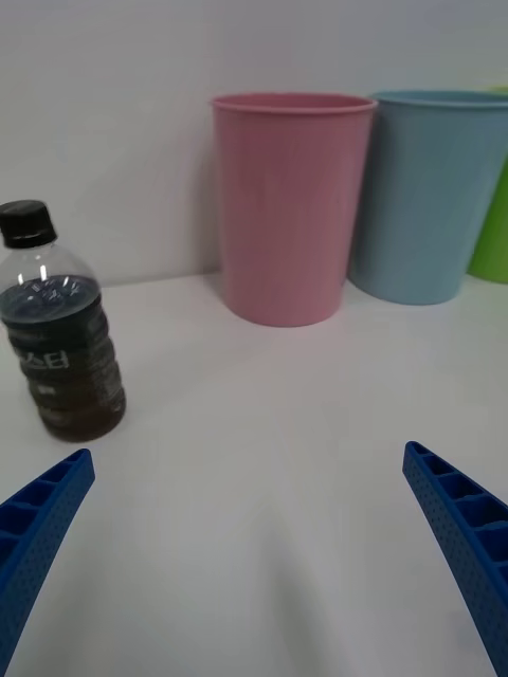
i wonder if the pink bin located at (290,186) is wider than 70 millimetres
A: No
B: Yes
Answer:
B
distance camera the pink bin located at (290,186)
A: 394 millimetres
B: 245 millimetres
C: 633 millimetres
Answer:
A
Q: distance between the pink bin located at (290,186) and the light blue bin located at (431,180)?
A: 94 millimetres
B: 165 millimetres
C: 291 millimetres
Answer:
B
Give me the longest visible dimension of the pink bin located at (290,186).
A: 126 millimetres
B: 267 millimetres
Answer:
B
How far does the light blue bin located at (431,180) lie from the point of view of this shot?
A: 443 millimetres
B: 186 millimetres
C: 287 millimetres
D: 683 millimetres
Answer:
A
Need depth of the bottle from the camera.
A: 546 millimetres
B: 270 millimetres
Answer:
B
